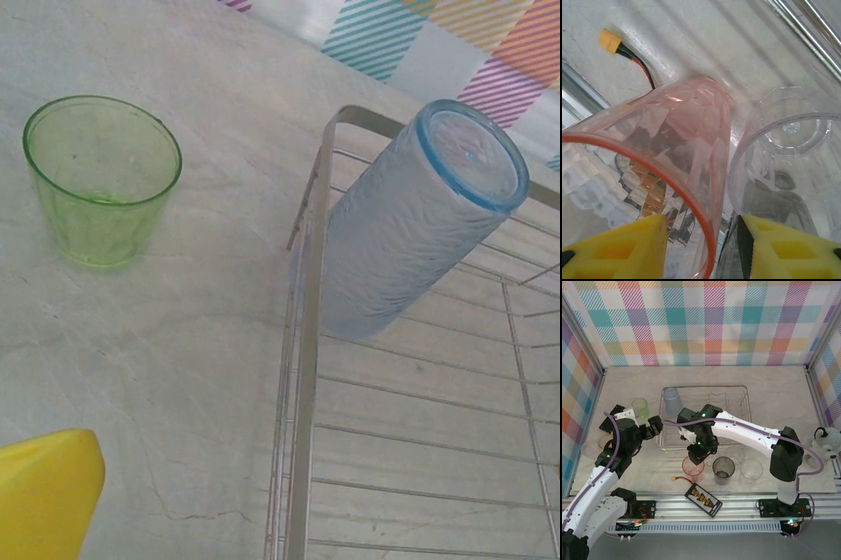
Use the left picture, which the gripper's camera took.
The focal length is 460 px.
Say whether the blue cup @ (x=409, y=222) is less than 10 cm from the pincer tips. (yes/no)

no

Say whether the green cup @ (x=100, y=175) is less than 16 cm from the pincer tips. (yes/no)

no

